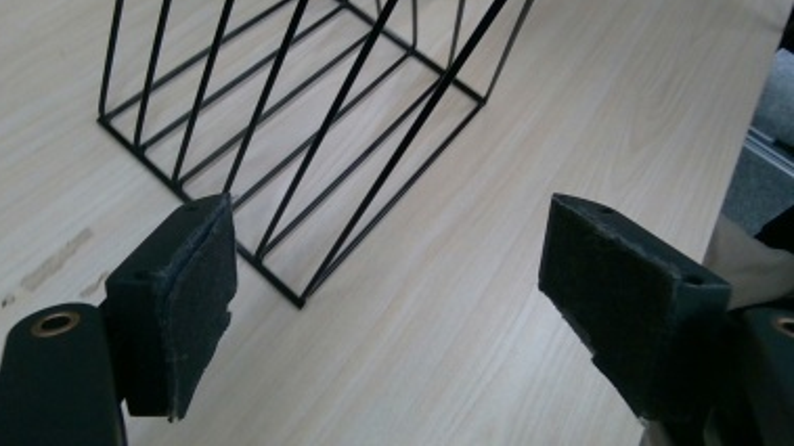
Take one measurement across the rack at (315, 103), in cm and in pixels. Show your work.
Real span: about 22.9 cm
Opposite edges: (101, 125), (468, 125)
Span in the image = 468 - 101 = 367 px
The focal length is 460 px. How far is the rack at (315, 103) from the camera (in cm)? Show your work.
Depth = focal length * real span / span in the image = 460 * 22.9 / 367 = 28.7 cm
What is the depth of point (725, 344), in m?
0.067
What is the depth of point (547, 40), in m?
0.364
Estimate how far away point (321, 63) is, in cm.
31.5
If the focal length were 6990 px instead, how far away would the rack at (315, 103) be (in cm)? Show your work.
Depth = focal length * real span / span in the image = 6990 * 22.9 / 367 = 436.2 cm
